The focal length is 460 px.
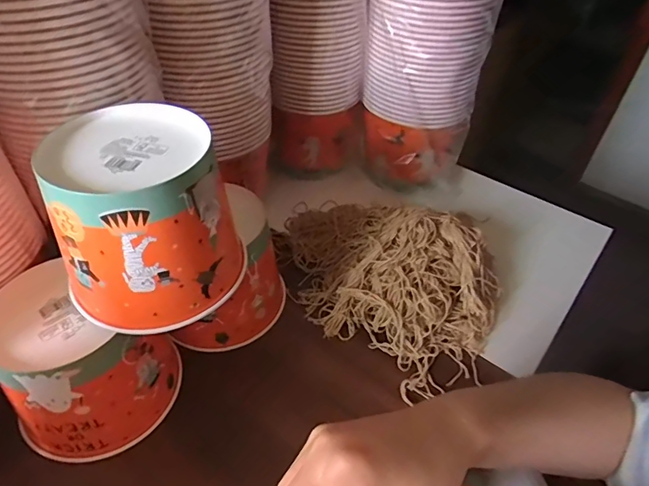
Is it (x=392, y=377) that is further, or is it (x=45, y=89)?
(x=392, y=377)

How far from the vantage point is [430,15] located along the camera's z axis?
574 millimetres

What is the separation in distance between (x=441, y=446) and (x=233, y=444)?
0.302m

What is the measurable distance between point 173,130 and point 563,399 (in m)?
0.353

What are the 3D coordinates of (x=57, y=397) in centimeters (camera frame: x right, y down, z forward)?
(-22.4, 13.0, 38.2)

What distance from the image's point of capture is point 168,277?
1.189ft

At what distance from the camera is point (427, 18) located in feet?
1.889

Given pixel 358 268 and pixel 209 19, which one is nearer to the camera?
pixel 209 19

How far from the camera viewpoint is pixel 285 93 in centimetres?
66.3

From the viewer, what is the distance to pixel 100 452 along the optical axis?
439 mm

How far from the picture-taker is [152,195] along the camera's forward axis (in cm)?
32.1

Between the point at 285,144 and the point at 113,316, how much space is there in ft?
1.440

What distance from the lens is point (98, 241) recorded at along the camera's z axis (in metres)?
0.332

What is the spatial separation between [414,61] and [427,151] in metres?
0.140

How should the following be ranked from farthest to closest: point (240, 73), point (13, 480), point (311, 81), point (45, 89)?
point (311, 81) → point (240, 73) → point (13, 480) → point (45, 89)

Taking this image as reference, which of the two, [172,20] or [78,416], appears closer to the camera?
[78,416]

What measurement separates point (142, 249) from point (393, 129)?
1.462ft

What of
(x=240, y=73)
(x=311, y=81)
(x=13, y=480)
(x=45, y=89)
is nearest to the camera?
(x=45, y=89)

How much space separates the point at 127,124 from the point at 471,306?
0.417 metres

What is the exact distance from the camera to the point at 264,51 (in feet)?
1.749

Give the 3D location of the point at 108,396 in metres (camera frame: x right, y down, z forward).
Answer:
(-0.192, 0.137, 0.406)

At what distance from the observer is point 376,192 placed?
0.782m

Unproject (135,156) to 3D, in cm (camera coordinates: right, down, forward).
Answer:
(-14.8, -6.8, 35.9)
